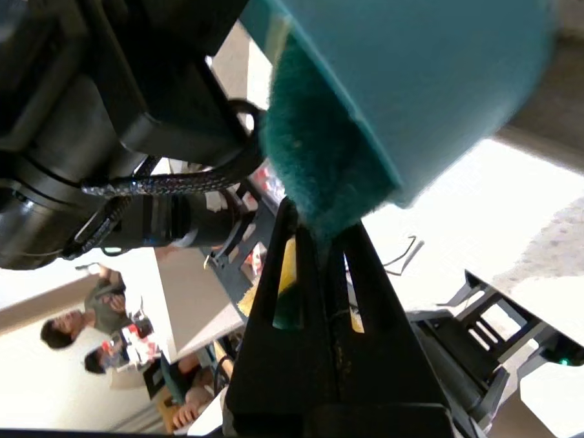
How far does the camera sit from the spot at (555, 218), in cm? No need to be exact. Reply in plain English.
I'd say 24 cm.
How far does the camera sit from the spot at (571, 23), in cm? No need to be exact. Reply in plain English.
I'd say 38 cm.
How far does the camera sit from the spot at (212, 117), in cm? No need to be exact. Reply in plain English.
I'd say 16 cm.
How far does the camera sit from the spot at (165, 320), in cm? No need to be exact. Reply in plain English.
I'd say 163 cm.
